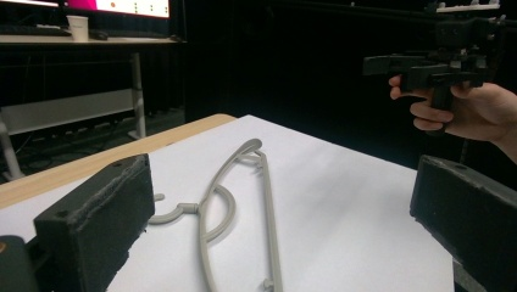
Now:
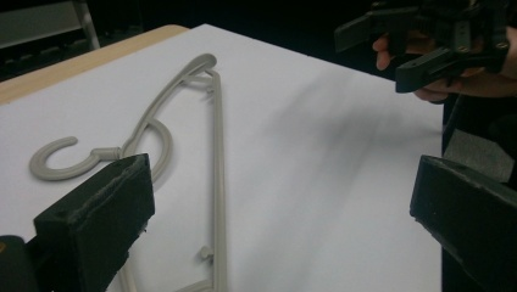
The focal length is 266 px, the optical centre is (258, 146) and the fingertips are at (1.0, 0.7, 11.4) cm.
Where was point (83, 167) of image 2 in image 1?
[172, 215]
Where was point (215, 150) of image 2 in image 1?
[267, 211]
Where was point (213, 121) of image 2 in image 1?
[263, 189]
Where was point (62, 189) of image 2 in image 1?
[158, 230]
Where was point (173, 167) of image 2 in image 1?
[236, 221]
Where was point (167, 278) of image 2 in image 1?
out of view
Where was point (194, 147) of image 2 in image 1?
[250, 208]
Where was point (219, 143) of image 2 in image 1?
[269, 206]
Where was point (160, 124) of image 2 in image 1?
[224, 189]
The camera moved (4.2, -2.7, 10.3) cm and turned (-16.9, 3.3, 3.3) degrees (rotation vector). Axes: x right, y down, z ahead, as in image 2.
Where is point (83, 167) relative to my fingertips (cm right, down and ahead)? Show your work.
Match in image 1: (172, 215)
Lens distortion: small
Without the rotation = (172, 215) rotated by (16.9, -3.3, -3.3) degrees = (160, 141)
Parallax in x = 160 - 83 = 77 px
Pixels from centre = 160 - 258 = -98 px
Depth = (focal length * move right - pixels from centre * move ahead) / parallax = (266 * 4.2 - (-98) * 10.3) / 77 = (1117.2 - (-1009.4)) / 77 = 2126.6 / 77 = 27.6 cm
Right of the camera ≈ -18.4 cm
Down from the camera ≈ 2.2 cm
Offset = (right, down, depth) - fingertips = (-18.4, 2.2, 27.6) - (1.0, 0.7, 11.4) = (-19.4, 1.5, 16.2) cm
Would closing now pinch that exact spot? no
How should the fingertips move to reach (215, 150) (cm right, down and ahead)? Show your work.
Match in image 1: (267, 211)
Lens distortion: small
Without the rotation = (267, 211) rotated by (16.9, -3.3, -3.3) degrees = (253, 131)
Parallax in x = 253 - 215 = 38 px
Pixels from centre = 253 - 258 = -5 px
Depth = (focal length * move right - pixels from centre * move ahead) / parallax = (266 * 4.2 - (-5) * 10.3) / 38 = (1117.2 - (-51.5)) / 38 = 1168.7 / 38 = 30.8 cm
Right of the camera = (x - centre x) * depth / focal length = (215 - 258) * 30.8 / 266 = -5.0 cm
Down from the camera = (y - centre y) * depth / focal length = (150 - 146) * 30.8 / 266 = 0.5 cm
Offset = (right, down, depth) - fingertips = (-5.0, 0.5, 30.8) - (1.0, 0.7, 11.4) = (-6.0, -0.2, 19.4) cm
Would closing now pinch that exact spot? no
